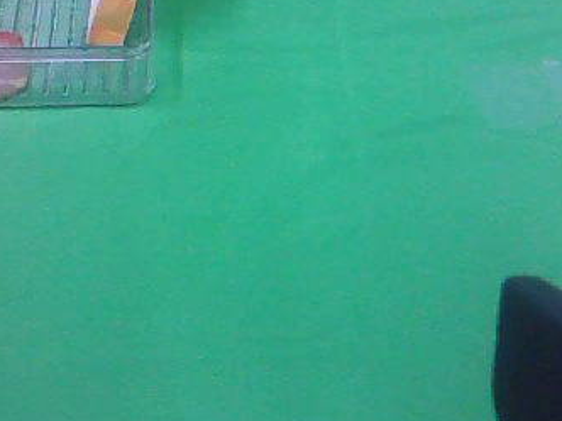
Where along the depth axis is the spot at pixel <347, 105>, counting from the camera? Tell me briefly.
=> The camera sees the spot at pixel <347, 105> at a depth of 0.467 meters.
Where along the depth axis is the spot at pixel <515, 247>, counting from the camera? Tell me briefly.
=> The camera sees the spot at pixel <515, 247> at a depth of 0.423 meters.
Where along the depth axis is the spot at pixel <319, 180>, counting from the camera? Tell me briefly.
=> The camera sees the spot at pixel <319, 180> at a depth of 0.436 meters.
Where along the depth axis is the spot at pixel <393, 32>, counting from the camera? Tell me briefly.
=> The camera sees the spot at pixel <393, 32> at a depth of 0.502 meters.
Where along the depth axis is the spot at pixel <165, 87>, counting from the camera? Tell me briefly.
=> The camera sees the spot at pixel <165, 87> at a depth of 0.464 meters.
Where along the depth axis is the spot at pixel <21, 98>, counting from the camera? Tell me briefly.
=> The camera sees the spot at pixel <21, 98> at a depth of 0.449 meters.
